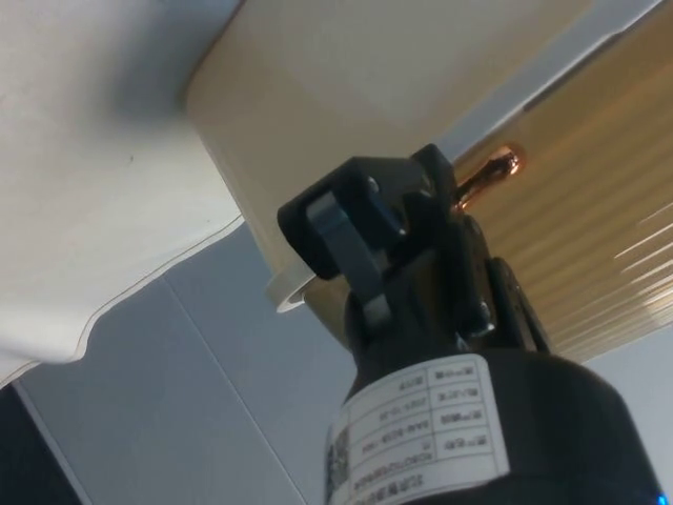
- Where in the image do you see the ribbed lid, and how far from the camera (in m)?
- (590, 201), 0.26 metres
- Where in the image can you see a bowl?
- The camera can't see the bowl from here.
